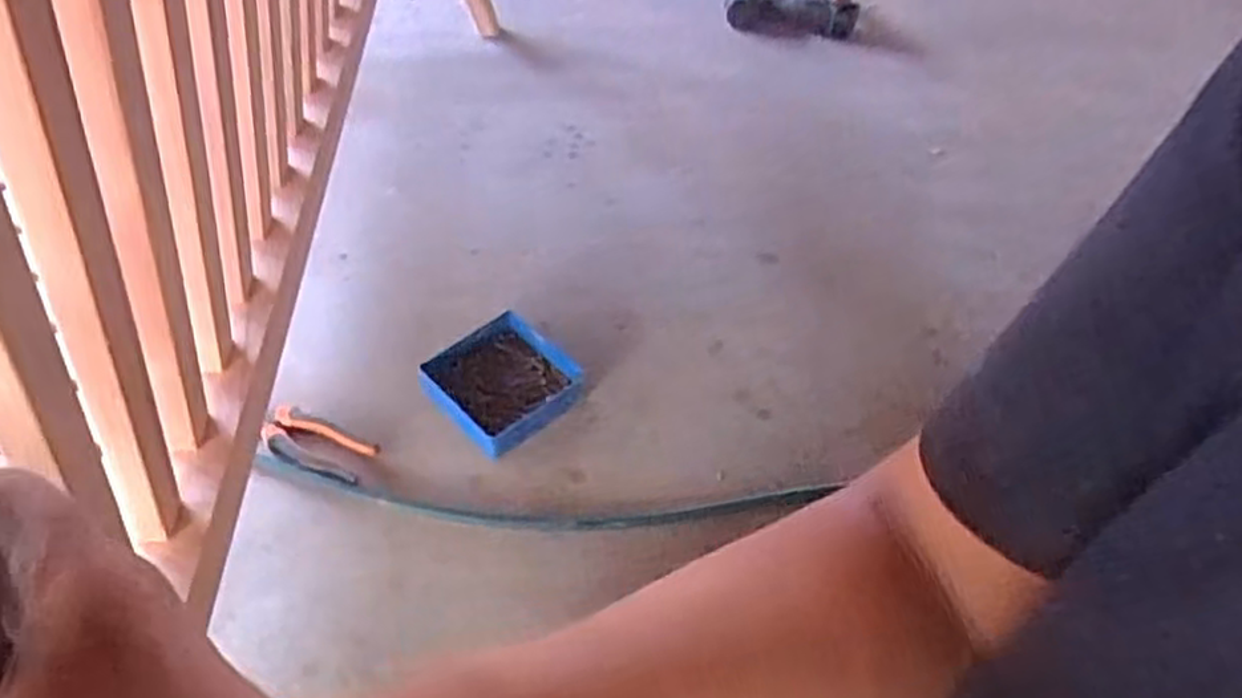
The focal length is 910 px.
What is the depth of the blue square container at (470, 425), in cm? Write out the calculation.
Edge pixels: (450, 422), (559, 345)
Real size ≈ 15.1 cm
Size in pixels = √((559 − 450)² + (422 − 345)²) = 133 px
Depth = focal length × real size / size in pixels = 910 × 15.1 / 133 = 103.3 cm
